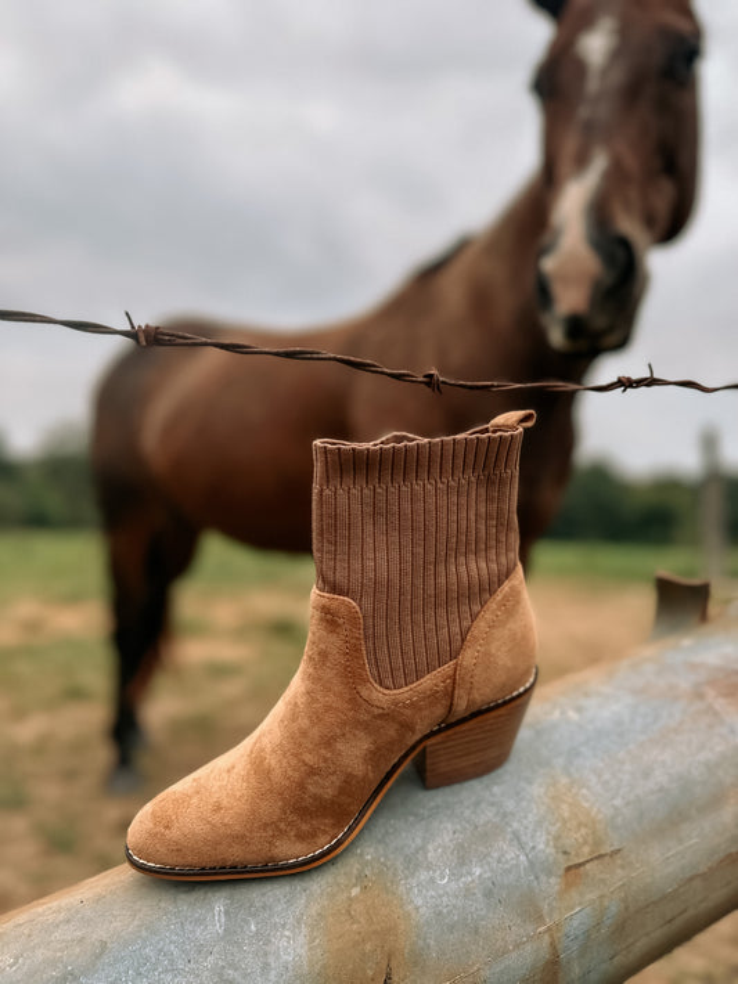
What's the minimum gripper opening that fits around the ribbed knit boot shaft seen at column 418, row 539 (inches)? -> 4.6 in
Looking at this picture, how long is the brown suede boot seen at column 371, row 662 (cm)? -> 30.2 cm
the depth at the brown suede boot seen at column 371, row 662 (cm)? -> 60.1 cm
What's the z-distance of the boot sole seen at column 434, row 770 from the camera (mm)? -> 622 mm
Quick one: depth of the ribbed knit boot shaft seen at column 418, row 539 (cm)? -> 60.8 cm
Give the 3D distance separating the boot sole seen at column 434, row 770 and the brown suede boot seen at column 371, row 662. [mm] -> 76 mm
